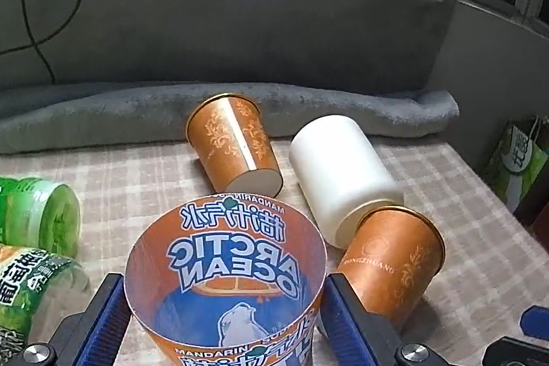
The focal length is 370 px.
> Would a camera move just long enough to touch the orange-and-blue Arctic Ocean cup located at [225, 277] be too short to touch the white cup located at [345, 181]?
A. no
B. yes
B
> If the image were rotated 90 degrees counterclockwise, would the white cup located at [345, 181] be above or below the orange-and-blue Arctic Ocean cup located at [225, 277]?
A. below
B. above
B
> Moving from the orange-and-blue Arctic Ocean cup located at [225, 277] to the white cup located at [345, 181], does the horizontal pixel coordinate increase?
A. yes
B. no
A
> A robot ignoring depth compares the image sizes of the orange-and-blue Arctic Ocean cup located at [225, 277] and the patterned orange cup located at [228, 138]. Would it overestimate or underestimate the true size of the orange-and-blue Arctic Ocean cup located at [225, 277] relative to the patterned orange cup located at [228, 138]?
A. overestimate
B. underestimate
A
